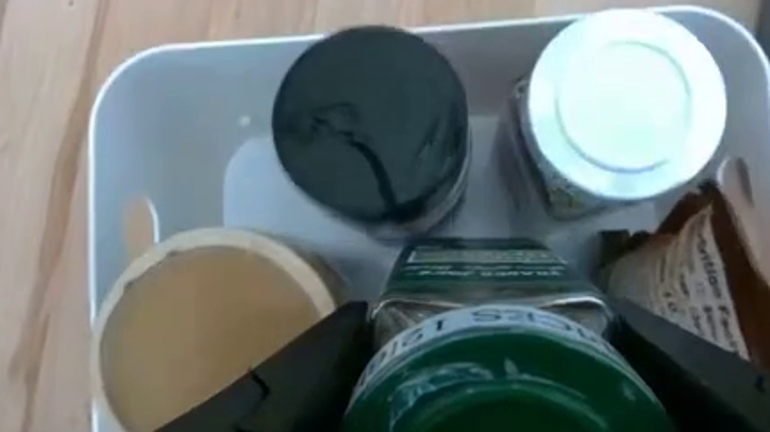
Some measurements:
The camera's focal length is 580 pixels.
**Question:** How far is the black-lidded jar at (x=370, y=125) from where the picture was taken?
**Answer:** about 5.0 inches

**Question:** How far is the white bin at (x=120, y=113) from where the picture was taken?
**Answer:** about 6.7 inches

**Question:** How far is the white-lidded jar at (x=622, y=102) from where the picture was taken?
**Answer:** about 5.1 inches

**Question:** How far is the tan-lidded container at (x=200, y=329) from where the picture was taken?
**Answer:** about 5.0 inches

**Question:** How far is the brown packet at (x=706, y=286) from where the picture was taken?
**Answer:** about 5.4 inches

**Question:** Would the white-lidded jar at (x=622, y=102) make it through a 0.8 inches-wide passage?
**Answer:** no

